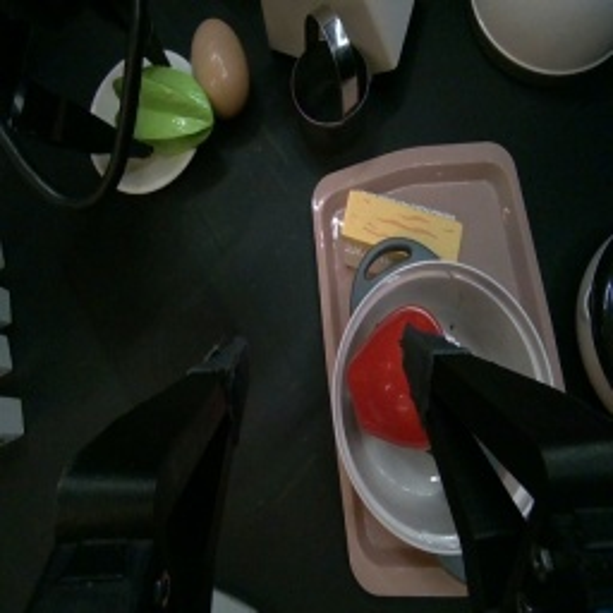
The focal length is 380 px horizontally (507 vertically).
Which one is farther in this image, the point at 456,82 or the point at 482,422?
the point at 456,82

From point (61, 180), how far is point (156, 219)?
0.089m

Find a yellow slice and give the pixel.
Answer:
[396,228]

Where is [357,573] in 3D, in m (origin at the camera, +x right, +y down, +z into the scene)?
(0.031, 0.125, 0.233)

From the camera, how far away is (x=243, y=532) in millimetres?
248

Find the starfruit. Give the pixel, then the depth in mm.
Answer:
[168, 101], 264 mm

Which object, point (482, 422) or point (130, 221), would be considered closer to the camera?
point (482, 422)

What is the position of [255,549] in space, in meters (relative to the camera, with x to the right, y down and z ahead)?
(-0.035, 0.121, 0.246)

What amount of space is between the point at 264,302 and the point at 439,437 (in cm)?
17.6

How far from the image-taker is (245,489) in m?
0.253

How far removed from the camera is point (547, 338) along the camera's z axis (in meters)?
0.240

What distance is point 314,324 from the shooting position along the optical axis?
0.270 m

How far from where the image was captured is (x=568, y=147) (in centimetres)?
27.5

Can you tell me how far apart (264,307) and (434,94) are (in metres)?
0.181

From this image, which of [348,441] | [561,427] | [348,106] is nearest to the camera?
[561,427]

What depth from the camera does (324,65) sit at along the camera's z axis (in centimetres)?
28.6

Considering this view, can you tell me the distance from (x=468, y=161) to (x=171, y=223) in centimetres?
22.3

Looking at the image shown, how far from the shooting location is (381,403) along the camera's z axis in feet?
0.629

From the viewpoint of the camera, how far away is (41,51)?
329mm

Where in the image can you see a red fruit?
[396, 374]

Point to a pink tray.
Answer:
[477,183]
